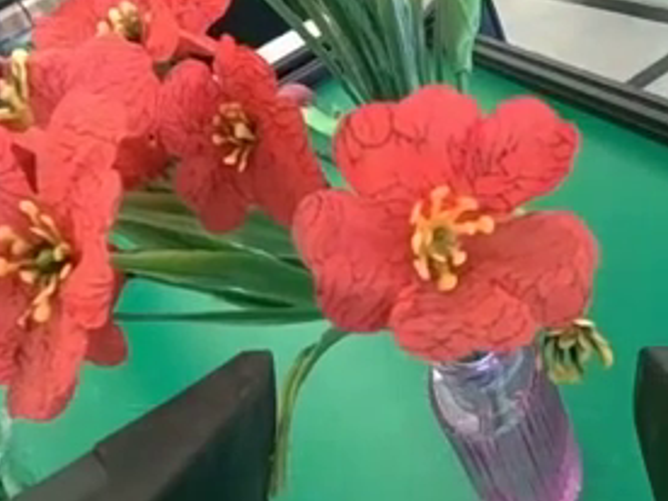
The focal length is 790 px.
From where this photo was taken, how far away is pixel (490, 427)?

10.7 inches

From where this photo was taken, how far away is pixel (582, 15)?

98.8 inches

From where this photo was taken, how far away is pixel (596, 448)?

12.9 inches

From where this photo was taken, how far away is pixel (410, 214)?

4.4 inches

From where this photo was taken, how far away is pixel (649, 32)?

88.8 inches

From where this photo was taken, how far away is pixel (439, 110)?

4.6 inches

